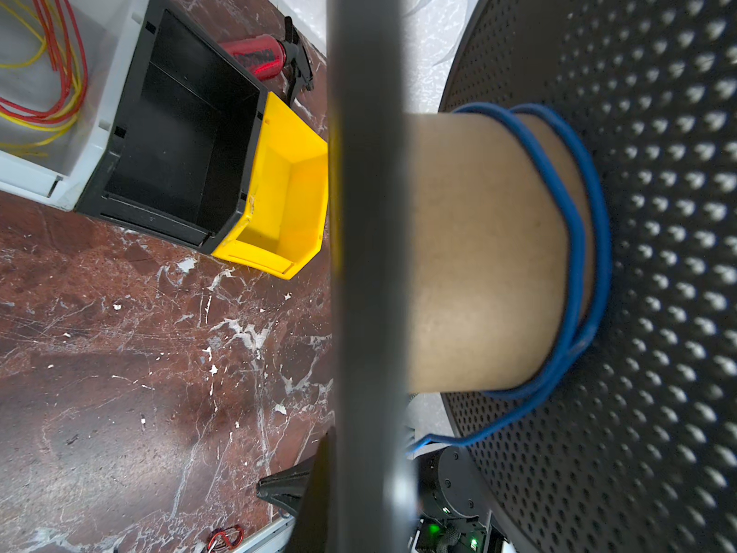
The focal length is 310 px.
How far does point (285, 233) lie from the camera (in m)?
0.446

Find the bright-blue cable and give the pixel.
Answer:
(578,240)

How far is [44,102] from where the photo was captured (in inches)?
9.31

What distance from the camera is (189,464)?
0.346 metres

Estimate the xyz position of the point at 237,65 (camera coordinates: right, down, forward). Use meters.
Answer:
(-0.135, -0.202, 0.308)

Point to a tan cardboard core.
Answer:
(482, 249)

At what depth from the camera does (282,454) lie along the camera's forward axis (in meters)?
0.463

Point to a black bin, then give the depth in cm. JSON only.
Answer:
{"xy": [175, 138], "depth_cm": 32.7}

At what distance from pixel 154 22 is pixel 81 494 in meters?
0.390

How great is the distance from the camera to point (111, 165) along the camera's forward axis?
0.224 meters

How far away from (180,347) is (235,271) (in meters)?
0.106

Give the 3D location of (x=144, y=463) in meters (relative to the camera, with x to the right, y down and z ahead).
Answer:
(-0.233, 0.182, 0.307)

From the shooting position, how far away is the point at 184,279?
1.117ft

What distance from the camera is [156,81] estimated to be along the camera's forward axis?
1.019 ft

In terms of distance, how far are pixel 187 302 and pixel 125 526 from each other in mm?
212

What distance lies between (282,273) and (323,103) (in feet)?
0.989

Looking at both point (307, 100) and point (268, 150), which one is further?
point (307, 100)

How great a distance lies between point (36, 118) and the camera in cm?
21.1

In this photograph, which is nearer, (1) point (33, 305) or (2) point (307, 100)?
(1) point (33, 305)

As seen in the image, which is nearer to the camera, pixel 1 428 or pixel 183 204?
pixel 1 428
